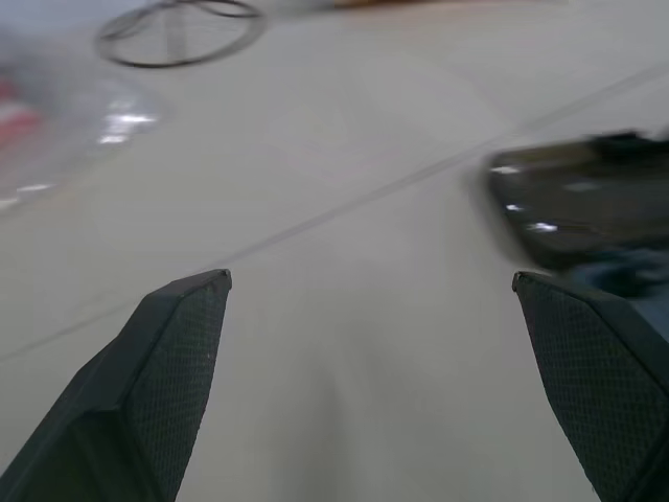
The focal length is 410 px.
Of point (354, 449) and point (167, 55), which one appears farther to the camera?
point (167, 55)

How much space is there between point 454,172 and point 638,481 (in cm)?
20.7

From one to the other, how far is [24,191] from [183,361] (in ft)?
0.838

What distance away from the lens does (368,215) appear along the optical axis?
9.11 inches

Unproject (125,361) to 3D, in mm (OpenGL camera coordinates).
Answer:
(-31, -16, -61)

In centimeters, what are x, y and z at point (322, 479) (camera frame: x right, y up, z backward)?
(-0.4, -7.3, -13.1)

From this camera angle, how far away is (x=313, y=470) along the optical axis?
5.25 inches

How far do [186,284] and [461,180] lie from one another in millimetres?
197

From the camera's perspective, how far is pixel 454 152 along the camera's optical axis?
26.1cm

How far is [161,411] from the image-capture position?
0.210ft

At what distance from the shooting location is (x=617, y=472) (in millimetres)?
65

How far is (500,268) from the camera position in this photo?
0.200m

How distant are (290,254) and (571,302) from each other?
154mm

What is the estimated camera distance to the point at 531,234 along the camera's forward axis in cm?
20.3

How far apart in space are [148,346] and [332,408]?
103 mm

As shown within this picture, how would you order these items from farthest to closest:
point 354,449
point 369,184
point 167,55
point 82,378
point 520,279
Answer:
point 167,55 > point 369,184 > point 354,449 > point 520,279 > point 82,378

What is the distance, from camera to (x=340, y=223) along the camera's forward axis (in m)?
0.229

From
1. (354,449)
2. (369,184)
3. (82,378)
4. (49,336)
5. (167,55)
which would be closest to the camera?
(82,378)

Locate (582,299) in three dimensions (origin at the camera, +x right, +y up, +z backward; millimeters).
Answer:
(46, -9, -76)

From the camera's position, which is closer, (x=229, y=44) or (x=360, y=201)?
(x=360, y=201)

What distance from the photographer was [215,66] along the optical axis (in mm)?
356

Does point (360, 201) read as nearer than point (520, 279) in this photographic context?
No

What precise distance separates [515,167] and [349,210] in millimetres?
99
